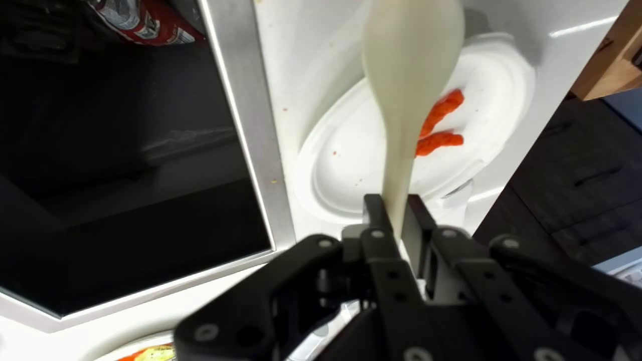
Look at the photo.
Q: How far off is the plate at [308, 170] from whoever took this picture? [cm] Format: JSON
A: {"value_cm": 19.4}
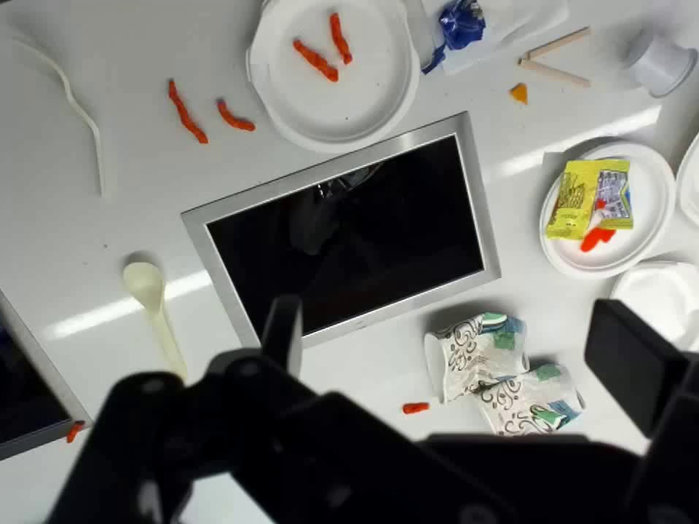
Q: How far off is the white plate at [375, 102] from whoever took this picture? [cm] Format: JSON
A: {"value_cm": 48.7}
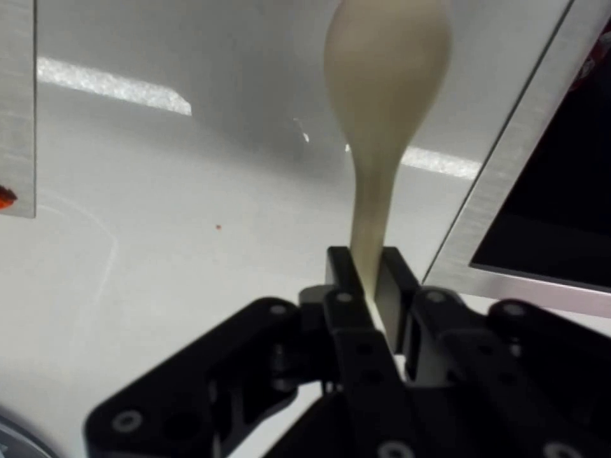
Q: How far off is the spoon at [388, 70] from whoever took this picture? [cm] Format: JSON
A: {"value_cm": 14.7}
